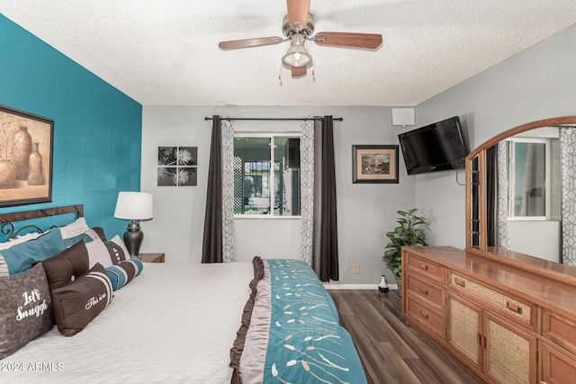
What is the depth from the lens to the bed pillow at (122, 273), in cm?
212.1
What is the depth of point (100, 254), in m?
2.162
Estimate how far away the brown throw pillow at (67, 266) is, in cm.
163.5
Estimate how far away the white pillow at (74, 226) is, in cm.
239.6
